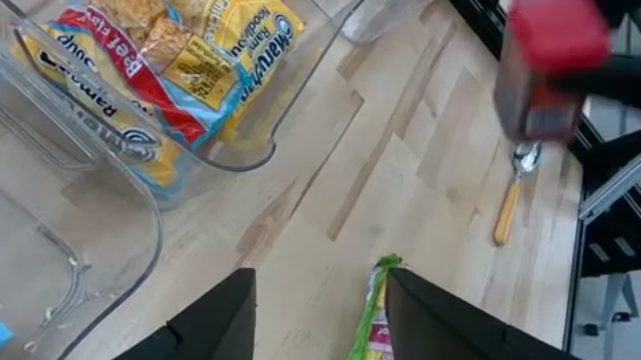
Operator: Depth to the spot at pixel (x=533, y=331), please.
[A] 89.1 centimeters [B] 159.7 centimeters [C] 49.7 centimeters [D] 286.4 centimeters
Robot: [C]
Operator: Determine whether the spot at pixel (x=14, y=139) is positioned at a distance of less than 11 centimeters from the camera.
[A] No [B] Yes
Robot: [A]
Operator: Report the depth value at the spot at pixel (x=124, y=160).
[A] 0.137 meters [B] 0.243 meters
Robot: [B]
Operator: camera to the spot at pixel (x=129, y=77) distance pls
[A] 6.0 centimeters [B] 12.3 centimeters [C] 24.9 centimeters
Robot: [C]
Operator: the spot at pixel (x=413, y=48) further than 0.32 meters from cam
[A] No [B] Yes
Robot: [B]
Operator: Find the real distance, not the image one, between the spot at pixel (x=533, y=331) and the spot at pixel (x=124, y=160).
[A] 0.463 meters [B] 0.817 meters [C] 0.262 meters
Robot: [A]
